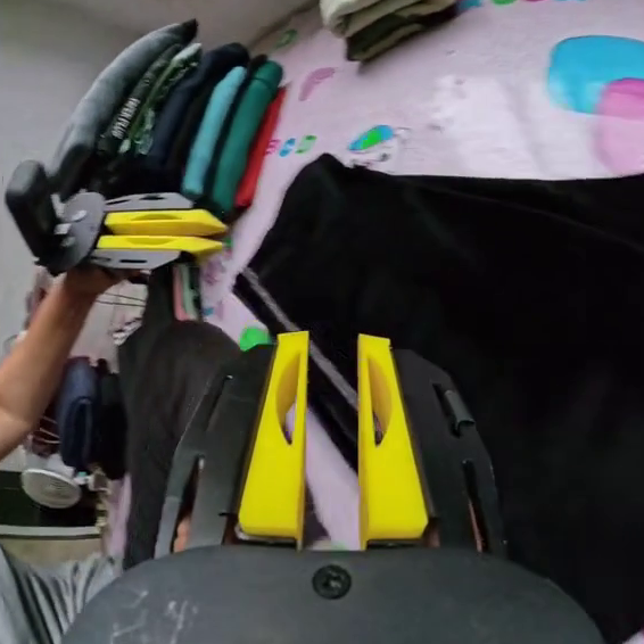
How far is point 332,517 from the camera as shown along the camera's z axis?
29.0 cm

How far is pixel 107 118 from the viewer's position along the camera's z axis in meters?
0.384

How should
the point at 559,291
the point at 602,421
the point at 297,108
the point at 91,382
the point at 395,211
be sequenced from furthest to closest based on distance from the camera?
1. the point at 91,382
2. the point at 297,108
3. the point at 395,211
4. the point at 559,291
5. the point at 602,421

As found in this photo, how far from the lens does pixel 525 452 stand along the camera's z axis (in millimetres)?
167

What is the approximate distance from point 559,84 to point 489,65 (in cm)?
9.7

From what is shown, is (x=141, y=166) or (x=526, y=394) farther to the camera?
(x=141, y=166)

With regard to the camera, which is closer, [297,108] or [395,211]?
[395,211]

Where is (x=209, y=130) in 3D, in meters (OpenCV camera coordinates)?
(-0.212, -0.359, 0.518)

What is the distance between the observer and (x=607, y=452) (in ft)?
0.443

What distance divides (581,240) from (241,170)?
0.580m

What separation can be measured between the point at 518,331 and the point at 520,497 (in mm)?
110

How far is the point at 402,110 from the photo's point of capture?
1.158 feet

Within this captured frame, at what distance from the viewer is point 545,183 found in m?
0.201

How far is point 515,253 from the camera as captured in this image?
0.201m

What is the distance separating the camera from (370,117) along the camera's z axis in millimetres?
397

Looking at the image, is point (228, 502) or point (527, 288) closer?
point (228, 502)

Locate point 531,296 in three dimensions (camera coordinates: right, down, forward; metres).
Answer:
(0.143, -0.018, 0.189)

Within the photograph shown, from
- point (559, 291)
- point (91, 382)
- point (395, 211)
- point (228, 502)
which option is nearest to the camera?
point (228, 502)

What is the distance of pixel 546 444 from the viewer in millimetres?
159

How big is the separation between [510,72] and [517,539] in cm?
43.2

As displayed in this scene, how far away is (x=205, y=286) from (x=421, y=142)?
0.507 metres

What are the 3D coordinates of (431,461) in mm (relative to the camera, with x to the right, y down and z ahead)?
(26, 33, 69)

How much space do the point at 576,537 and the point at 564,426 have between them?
7.5 cm
